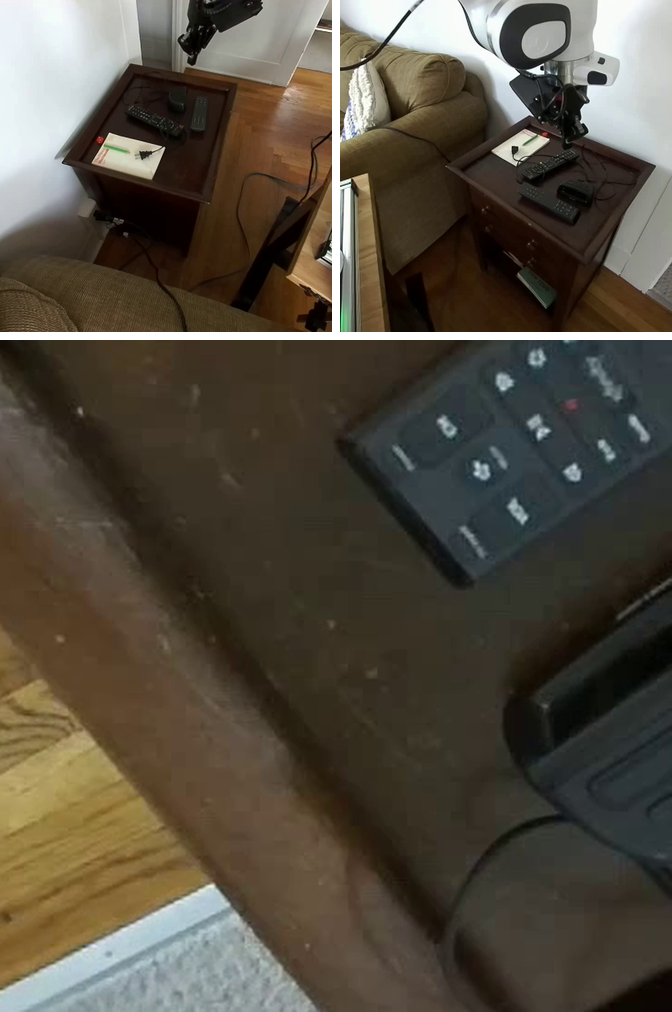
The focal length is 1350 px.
Query: I need to know: is the spot at pixel x=577, y=489 nearer the camera than the spot at pixel x=319, y=887 is?
a: No b: Yes
Result: b
Query: which one closer to camera, the spot at pixel x=464, y=818 or the spot at pixel x=68, y=855?
a: the spot at pixel x=464, y=818 b: the spot at pixel x=68, y=855
Result: a
Query: Roughly how far is the spot at pixel x=464, y=818 from the spot at pixel x=306, y=512 in the actual scene?
a: 7.8 inches b: 3.6 inches c: 1.7 inches
Result: b
Query: Length of the straight line joining the spot at pixel x=343, y=615 and the spot at pixel x=319, y=887?
a: 1.5 inches b: 2.8 inches c: 0.8 inches
Result: b
Query: How far do you reckon the spot at pixel x=577, y=489 is from the spot at pixel x=258, y=661?
a: 11.8 inches b: 6.7 inches c: 3.8 inches d: 2.2 inches
Result: c
